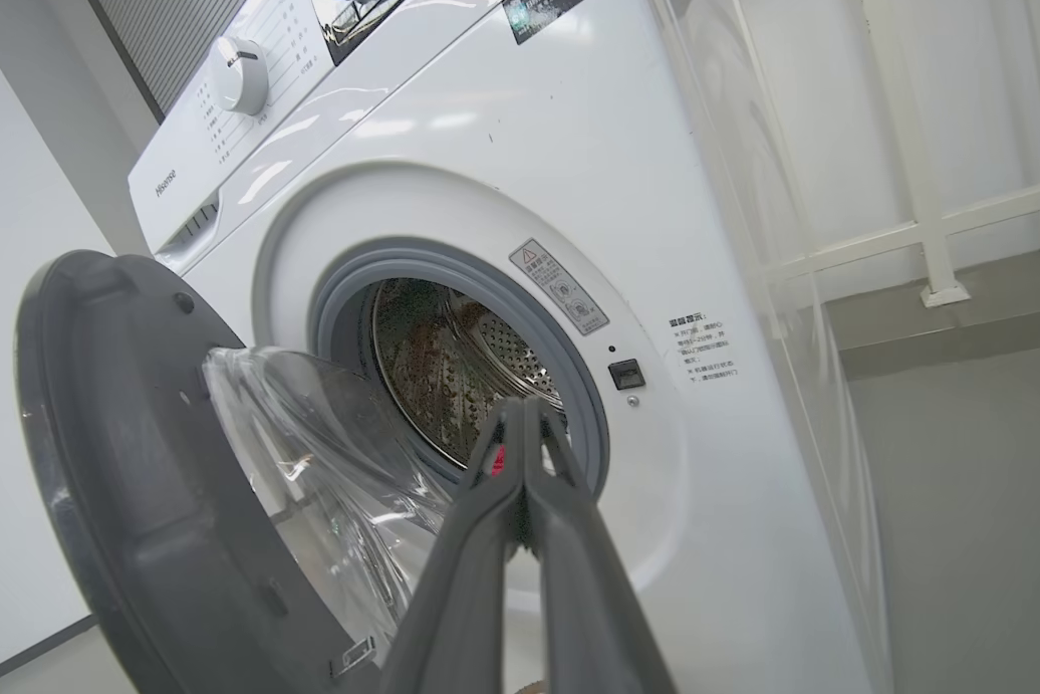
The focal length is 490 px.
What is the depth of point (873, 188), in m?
1.060
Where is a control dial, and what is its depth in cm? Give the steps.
Position in the image: (239, 75)
Endpoints: (212, 75), (268, 75)
Apparent size = 268 - 212 = 56 px
Actual size ≈ 4.3 cm
Depth = focal length · actual size / apparent size = 490 · 4.3 / 56 = 37.6 cm
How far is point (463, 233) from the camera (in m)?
0.379
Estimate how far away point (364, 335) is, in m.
0.594
